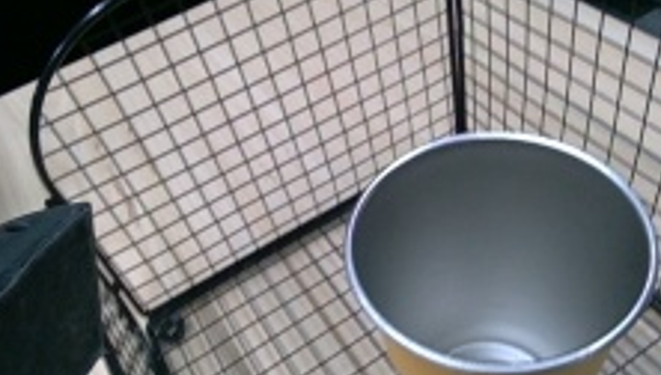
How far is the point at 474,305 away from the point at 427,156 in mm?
90

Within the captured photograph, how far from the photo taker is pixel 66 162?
0.43m

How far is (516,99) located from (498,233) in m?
0.18

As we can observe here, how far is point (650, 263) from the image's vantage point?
0.551 feet

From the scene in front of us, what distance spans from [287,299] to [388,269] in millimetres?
112

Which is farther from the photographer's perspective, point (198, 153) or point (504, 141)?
point (198, 153)

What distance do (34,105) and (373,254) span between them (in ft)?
0.44

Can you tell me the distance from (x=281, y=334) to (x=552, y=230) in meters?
0.14

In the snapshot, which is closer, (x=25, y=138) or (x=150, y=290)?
(x=150, y=290)

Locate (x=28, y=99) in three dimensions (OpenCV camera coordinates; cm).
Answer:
(-23.1, -6.7, 49.3)

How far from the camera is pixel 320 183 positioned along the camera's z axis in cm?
37.7

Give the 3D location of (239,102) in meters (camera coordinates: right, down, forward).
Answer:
(-0.062, -0.058, 0.444)

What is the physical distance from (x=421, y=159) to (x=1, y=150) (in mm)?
359

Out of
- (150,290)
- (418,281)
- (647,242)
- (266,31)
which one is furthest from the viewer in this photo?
(266,31)

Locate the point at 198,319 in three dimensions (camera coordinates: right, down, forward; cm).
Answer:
(-6.6, 6.6, 32.4)

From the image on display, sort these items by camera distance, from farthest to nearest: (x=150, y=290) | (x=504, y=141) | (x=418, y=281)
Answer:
(x=150, y=290)
(x=418, y=281)
(x=504, y=141)

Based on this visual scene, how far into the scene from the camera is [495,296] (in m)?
0.27

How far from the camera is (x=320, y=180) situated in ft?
1.25

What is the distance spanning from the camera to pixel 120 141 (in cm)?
43.9

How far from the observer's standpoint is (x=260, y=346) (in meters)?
0.31

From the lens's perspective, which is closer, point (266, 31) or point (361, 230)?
point (361, 230)

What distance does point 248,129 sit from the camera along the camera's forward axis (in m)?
0.42

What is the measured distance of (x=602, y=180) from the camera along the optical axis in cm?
19.3
